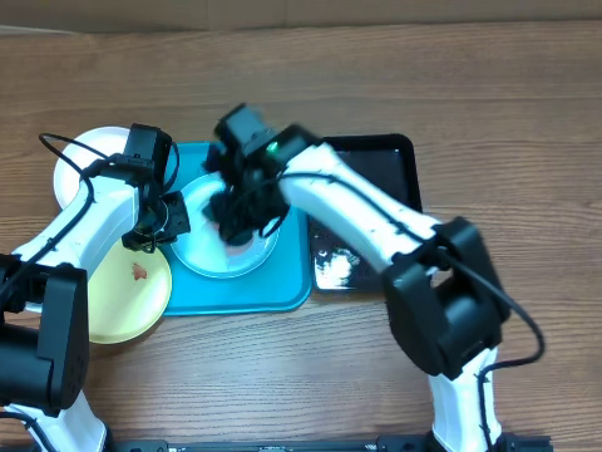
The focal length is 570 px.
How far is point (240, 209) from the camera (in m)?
0.776
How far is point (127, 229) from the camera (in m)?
0.635
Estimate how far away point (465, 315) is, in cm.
51.0
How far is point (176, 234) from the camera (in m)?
0.823
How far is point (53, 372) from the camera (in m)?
0.468
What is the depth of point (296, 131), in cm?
64.2
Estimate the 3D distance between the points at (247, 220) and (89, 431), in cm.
33.1
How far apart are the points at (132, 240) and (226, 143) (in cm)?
20.9
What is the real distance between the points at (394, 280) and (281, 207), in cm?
35.3
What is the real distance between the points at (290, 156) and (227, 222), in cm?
18.7
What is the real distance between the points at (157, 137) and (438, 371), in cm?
43.5
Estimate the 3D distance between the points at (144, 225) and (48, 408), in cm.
31.6
